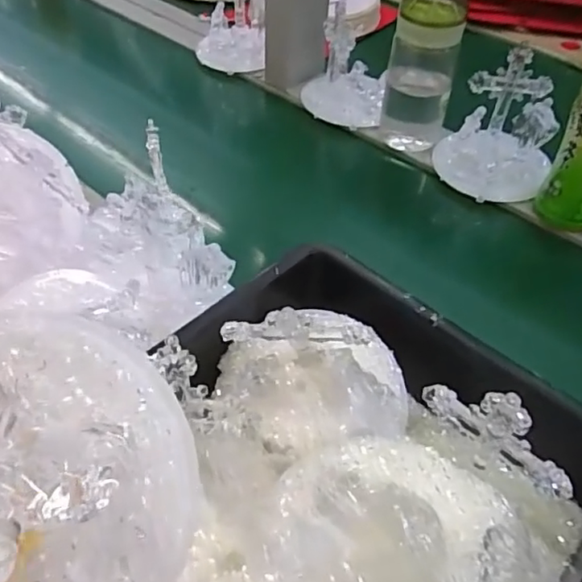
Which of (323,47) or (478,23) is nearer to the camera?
(323,47)

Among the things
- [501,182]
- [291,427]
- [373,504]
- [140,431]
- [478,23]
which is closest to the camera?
[140,431]

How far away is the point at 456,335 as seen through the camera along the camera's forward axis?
38.6 centimetres

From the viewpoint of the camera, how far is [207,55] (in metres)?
0.84

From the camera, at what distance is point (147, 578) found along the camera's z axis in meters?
0.20

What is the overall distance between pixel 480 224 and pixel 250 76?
1.232 ft

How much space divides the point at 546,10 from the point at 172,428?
997 millimetres

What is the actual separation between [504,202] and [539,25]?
0.47 m

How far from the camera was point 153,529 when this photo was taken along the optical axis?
0.20m

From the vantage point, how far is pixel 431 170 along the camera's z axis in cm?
68.1

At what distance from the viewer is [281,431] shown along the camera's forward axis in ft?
1.24

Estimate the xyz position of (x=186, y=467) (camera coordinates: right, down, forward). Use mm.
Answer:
(-38, 65, 210)

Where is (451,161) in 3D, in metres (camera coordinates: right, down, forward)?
(0.183, -0.148, 0.673)

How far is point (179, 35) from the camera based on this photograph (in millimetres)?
949

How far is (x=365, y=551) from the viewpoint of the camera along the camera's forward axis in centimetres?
29.1

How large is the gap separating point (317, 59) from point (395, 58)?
0.15 m

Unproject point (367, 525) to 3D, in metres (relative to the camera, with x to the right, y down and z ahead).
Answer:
(0.038, 0.118, 0.292)

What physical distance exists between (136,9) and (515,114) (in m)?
0.69

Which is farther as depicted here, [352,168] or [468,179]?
[352,168]

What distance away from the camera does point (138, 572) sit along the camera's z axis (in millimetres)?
204

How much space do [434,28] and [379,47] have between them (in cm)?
37.2

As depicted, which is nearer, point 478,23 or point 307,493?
point 307,493

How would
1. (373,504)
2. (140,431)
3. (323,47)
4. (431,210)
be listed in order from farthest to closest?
1. (323,47)
2. (431,210)
3. (373,504)
4. (140,431)
